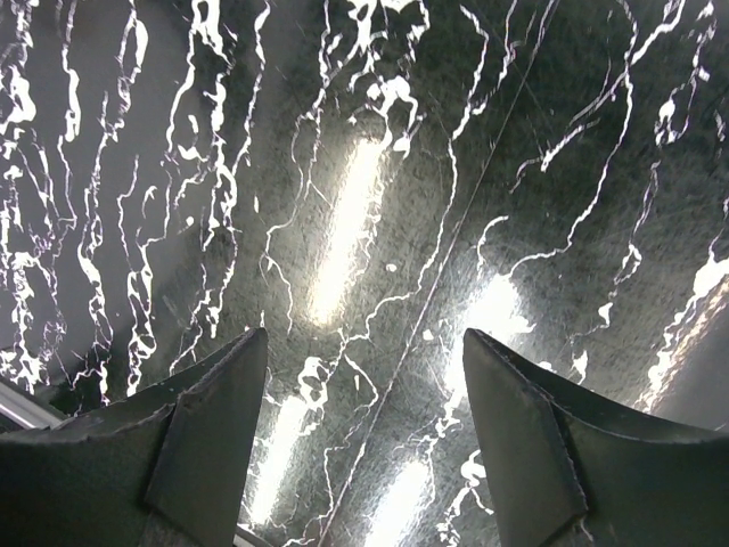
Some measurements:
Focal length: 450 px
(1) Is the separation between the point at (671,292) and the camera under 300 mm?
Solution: Yes.
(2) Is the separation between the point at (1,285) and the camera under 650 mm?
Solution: Yes.
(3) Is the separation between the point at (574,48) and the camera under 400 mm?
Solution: Yes.
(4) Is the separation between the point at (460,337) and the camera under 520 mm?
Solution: Yes.
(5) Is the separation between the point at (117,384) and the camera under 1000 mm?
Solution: Yes.
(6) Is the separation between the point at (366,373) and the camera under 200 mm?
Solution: No.
